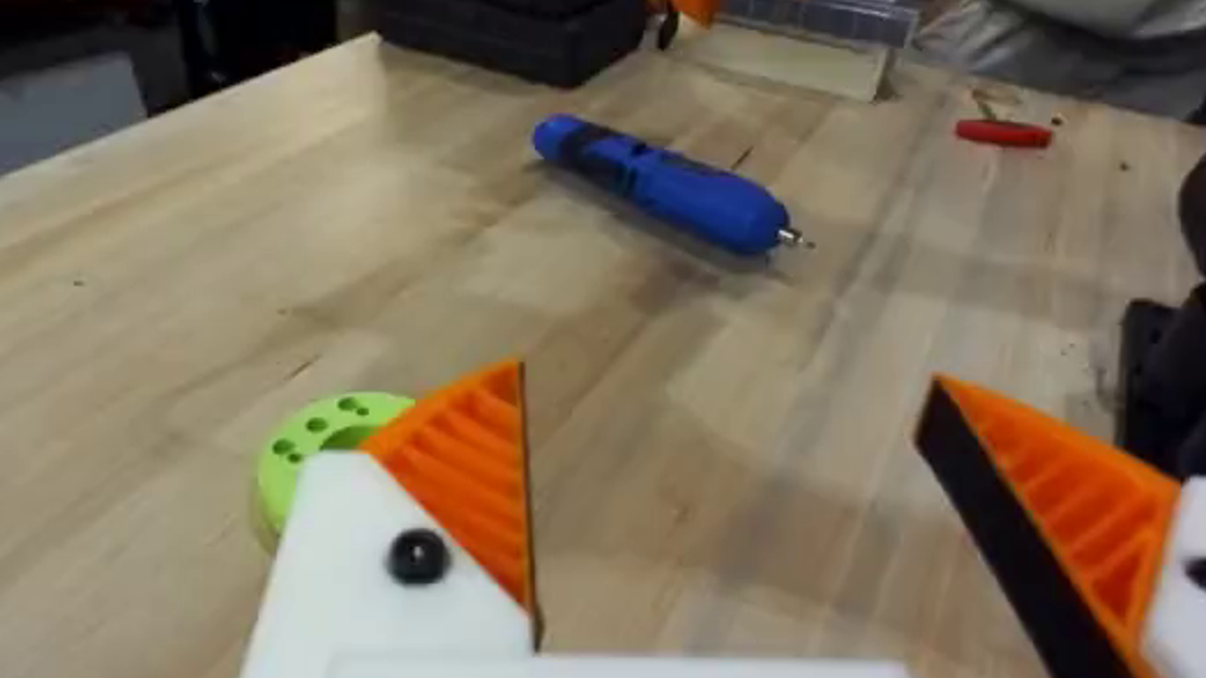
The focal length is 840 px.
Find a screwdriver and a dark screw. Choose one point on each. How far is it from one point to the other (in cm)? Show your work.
Screwdriver: pixel (697, 194), depth ≈ 55.0 cm
Dark screw: pixel (420, 559), depth ≈ 13.6 cm
Offset in the image plane ≈ 19.1 cm
Depth offset = 55.0 − 13.6 = 41.4 cm
Total distance = √(offset in the image plane² + depth offset²) = √(19.1² + 41.4²) = 45.6 cm
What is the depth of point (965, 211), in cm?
62.8
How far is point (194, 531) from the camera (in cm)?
35.9
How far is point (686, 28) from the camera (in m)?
0.91
